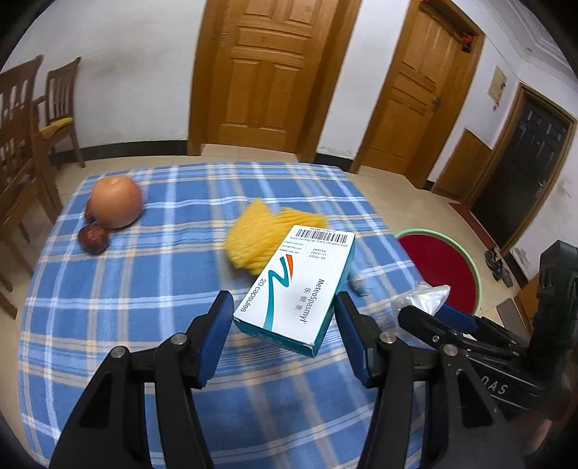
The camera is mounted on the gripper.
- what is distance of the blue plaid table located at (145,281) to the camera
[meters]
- 0.196 m
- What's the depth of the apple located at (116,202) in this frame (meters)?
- 0.204 m
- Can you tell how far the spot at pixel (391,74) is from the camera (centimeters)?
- 121.2 cm
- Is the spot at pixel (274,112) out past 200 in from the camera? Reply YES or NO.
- NO
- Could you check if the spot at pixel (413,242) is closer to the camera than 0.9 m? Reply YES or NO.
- YES
